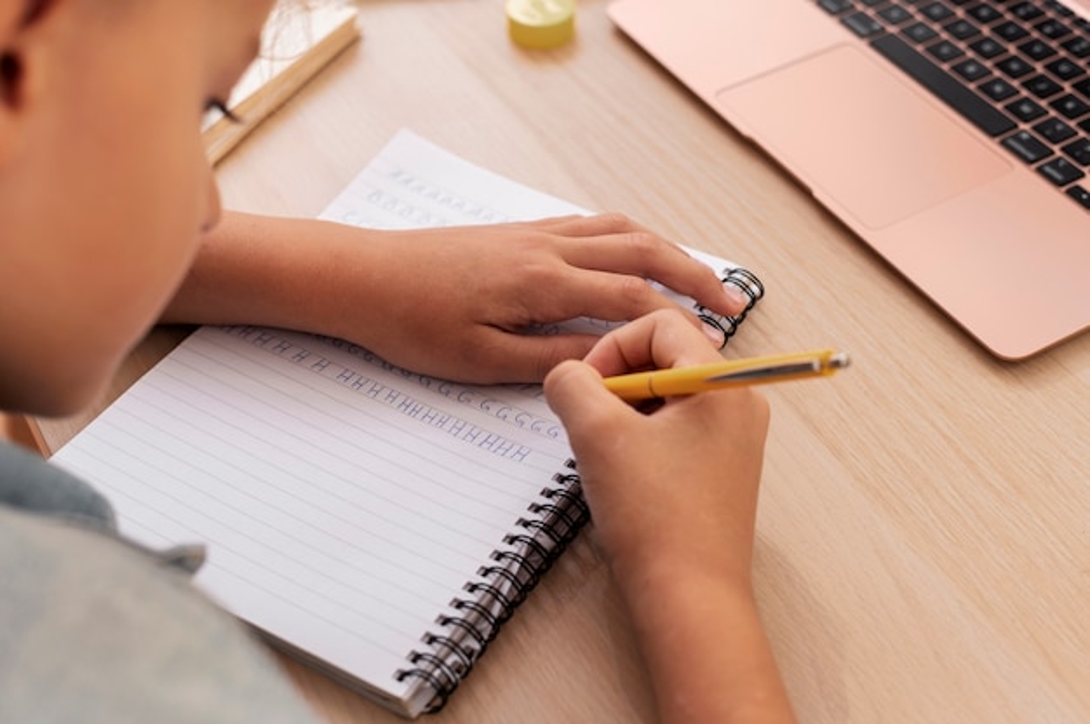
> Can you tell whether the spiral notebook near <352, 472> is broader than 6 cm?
yes
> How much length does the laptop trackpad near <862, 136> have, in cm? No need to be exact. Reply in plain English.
My estimate is 11 cm.
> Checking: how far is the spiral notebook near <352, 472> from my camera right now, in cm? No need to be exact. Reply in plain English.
Looks like 59 cm.
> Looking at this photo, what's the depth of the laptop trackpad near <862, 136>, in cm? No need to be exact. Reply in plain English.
Depth: 70 cm.
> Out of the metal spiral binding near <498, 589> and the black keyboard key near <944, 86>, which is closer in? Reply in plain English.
The metal spiral binding is closest.
